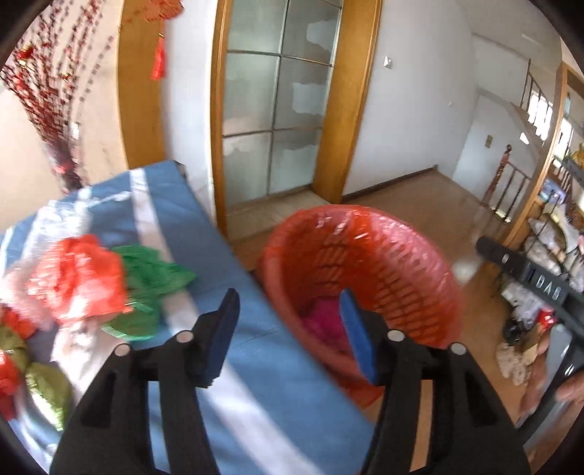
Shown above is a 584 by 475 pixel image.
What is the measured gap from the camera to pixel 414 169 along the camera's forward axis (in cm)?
247.6

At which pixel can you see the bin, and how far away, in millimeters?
[368,263], 408 millimeters

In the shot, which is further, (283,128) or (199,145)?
(283,128)

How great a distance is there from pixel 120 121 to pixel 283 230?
73.9 cm

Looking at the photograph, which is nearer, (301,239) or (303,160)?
(301,239)

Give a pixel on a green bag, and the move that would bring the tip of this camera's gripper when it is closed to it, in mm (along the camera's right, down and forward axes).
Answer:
[150,277], offset (-142, 4, 63)

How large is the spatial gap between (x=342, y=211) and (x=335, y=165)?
1355 mm

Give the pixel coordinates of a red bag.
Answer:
(77,277)

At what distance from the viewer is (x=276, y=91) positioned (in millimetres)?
1154

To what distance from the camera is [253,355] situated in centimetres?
16.5

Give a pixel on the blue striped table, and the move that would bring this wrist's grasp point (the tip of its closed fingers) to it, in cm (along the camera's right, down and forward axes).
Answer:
(174, 219), offset (-16.0, -6.1, 15.0)

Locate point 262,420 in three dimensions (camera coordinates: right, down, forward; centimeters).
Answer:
(-2.1, 13.3, 12.4)

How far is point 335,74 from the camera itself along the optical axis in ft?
4.04

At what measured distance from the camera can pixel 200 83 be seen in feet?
2.13

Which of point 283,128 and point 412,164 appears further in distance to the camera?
point 412,164

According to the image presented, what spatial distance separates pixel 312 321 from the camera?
0.43m

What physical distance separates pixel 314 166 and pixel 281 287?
1686 mm

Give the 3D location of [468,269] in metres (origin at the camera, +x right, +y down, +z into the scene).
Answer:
(1.505, 0.256, 1.444)

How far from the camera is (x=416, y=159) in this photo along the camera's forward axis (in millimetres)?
2354

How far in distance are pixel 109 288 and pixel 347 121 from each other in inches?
61.82

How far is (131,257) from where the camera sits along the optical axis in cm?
19.2
